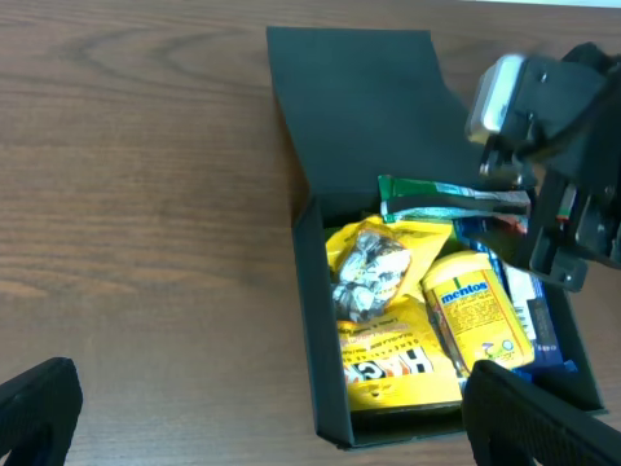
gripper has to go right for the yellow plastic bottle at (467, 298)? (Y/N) Y.
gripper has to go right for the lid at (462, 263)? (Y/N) Y.
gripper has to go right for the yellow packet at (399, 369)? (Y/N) Y.
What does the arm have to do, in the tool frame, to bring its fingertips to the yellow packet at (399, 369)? Right by 9.5 cm, then down by 15.1 cm, then forward by 16.0 cm.
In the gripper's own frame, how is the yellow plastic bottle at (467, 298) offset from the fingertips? Right by 15.2 cm, then down by 11.3 cm, then forward by 19.5 cm.
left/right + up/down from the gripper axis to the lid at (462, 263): Right by 15.3 cm, then down by 9.4 cm.
